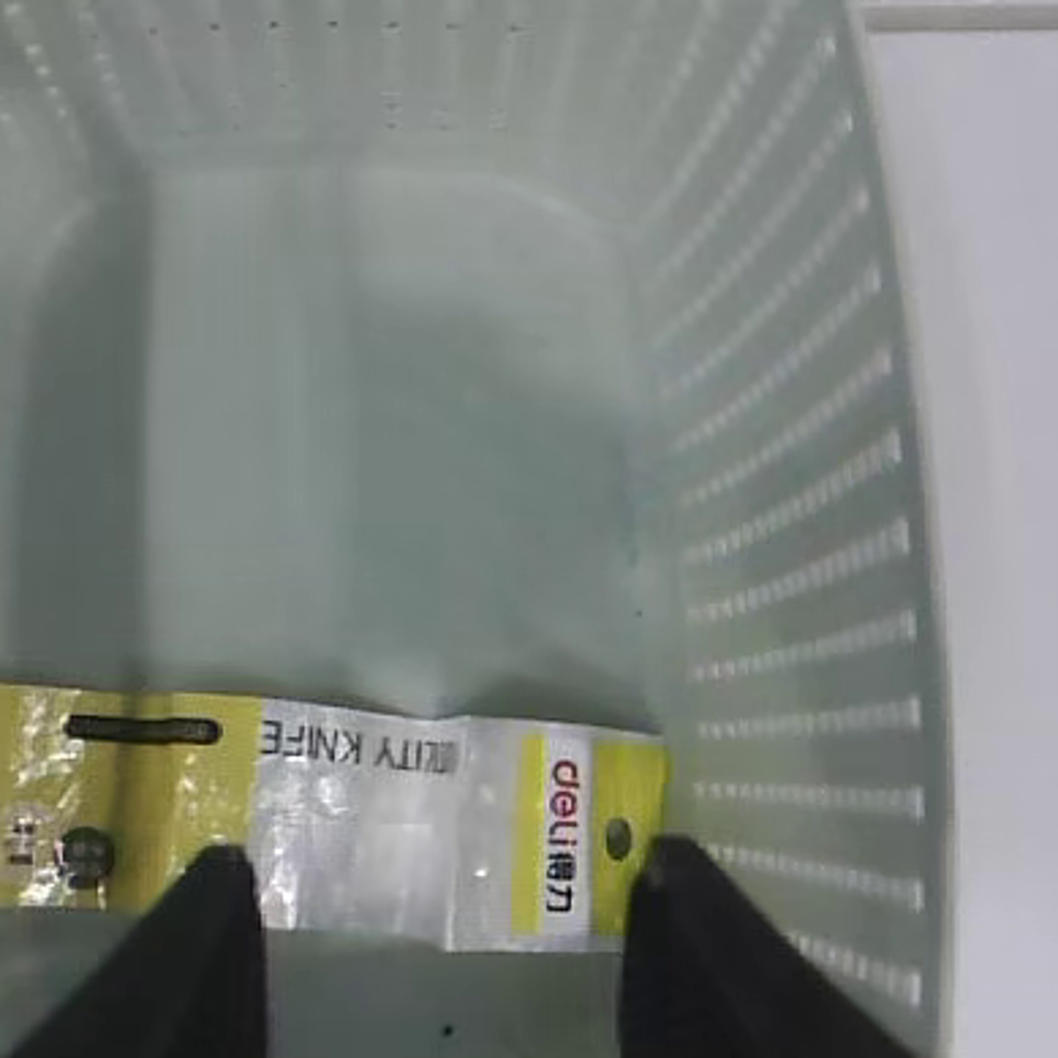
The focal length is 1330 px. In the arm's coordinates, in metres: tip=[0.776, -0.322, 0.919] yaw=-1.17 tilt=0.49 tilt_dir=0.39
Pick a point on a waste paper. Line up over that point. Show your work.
Waste paper: pixel (286, 800)
Going straight down, the gripper lands at: (422, 787)
Error right in the picture ~ -0.023 m
Error up in the picture ~ -0.002 m
Picture right, in the arm's axes = (cos(yaw), sin(yaw)) = (cos(-1.17), sin(-1.17)) = (0.390, -0.921)
Picture up, in the arm's axes = (-sin(yaw), cos(yaw)) = (0.921, 0.390)
Move = error right * picture right + error up * picture up = -0.023 * (0.390, -0.921) + (-0.002) * (0.921, 0.390) = (-0.011, 0.020) m
Goal = tip + move = (0.776, -0.322) + (-0.011, 0.020) = (0.765, -0.302) m
Distance to move = sqrt((-0.011)**2 + 0.020**2) = 0.023 m
Lined up already (within 0.02 m)? 0.023 >= 0.02, so no
